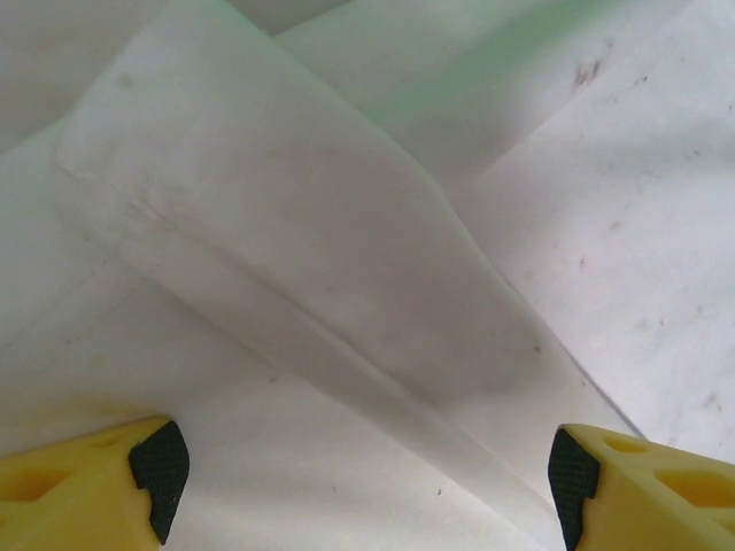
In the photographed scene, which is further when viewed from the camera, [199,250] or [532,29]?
[532,29]

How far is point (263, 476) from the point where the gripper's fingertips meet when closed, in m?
0.03

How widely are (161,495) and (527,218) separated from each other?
0.11m

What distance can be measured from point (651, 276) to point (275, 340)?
130 millimetres

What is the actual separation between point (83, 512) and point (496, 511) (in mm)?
108

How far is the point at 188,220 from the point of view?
91 millimetres

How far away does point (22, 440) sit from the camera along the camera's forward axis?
0.275ft

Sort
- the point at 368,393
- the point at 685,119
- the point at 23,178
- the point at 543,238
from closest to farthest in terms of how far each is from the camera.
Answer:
the point at 23,178 → the point at 368,393 → the point at 543,238 → the point at 685,119

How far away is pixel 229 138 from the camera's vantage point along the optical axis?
93mm

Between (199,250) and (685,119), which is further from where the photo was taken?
(685,119)

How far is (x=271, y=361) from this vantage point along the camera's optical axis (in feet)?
0.33

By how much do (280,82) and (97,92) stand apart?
3.5 centimetres

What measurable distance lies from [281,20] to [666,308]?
153mm

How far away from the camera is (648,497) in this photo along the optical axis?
64 mm

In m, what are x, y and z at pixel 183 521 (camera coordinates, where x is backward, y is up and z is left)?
(-0.096, -0.052, 0.038)

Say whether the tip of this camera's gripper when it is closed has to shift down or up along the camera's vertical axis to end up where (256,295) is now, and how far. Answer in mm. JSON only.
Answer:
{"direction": "up", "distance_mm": 31}

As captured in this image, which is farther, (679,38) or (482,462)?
(679,38)

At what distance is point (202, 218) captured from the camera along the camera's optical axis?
0.09 m

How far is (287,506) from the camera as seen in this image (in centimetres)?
10.5

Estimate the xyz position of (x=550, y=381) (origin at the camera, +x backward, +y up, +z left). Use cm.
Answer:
(-13.0, -3.0, -5.5)

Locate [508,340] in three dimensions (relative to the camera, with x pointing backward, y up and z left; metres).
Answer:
(-0.123, -0.017, -0.040)

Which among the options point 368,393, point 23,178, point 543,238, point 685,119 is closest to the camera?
point 23,178

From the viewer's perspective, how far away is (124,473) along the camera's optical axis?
7.6 cm

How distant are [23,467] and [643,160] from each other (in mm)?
179

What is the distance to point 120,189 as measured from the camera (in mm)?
86

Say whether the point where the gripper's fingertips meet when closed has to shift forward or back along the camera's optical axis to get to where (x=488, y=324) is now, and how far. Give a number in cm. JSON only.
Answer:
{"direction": "forward", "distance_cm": 2.6}

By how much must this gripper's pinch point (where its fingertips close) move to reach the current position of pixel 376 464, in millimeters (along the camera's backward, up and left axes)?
(-20, -12, -3)
